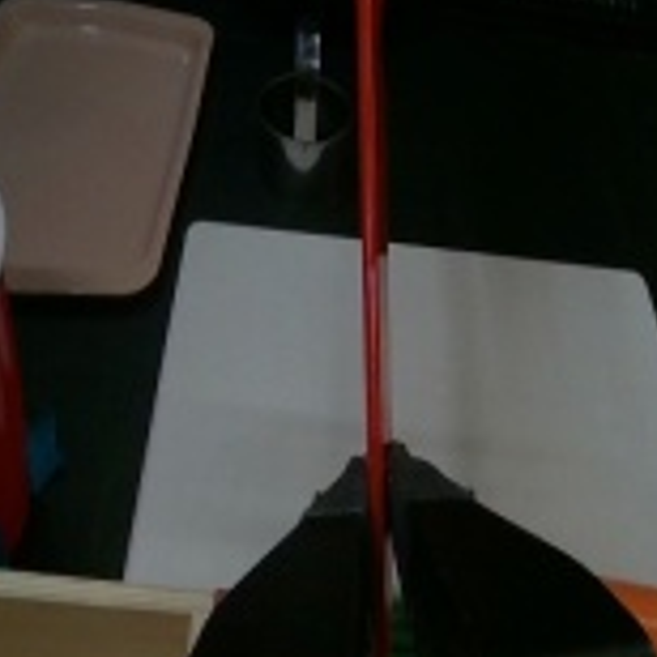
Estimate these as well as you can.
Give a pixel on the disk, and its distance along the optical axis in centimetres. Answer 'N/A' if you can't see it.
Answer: N/A
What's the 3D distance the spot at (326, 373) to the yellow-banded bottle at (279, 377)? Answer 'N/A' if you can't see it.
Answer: N/A
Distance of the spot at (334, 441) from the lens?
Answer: 35.3 centimetres
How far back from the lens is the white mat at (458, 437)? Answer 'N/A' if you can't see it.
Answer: 35.9 centimetres
